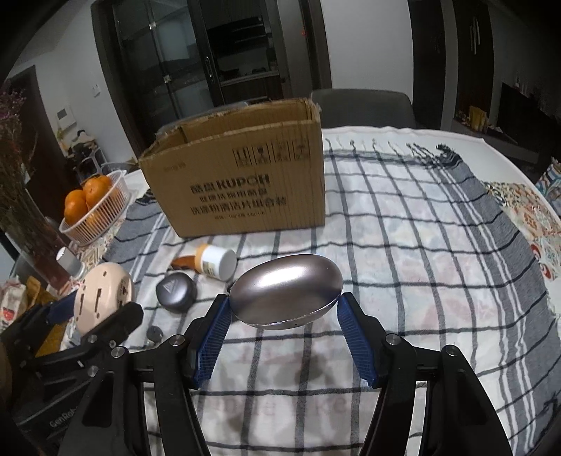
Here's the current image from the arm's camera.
The silver oval case at pixel (288, 291) has a width of 4 cm.
The longest side of the silver oval case at pixel (288, 291) is approximately 6 cm.
The range from the camera to the dark grey rounded case at pixel (175, 291) is 23 cm.
From the lens, the toy is about 10 cm away.
The camera is separated from the checked cloth by 26 cm.
The range from the camera to the silver oval case at pixel (288, 291) is 10 cm.
The vector from the toy at pixel (102, 298) to the dark grey rounded case at pixel (175, 291) has a length of 14 cm.
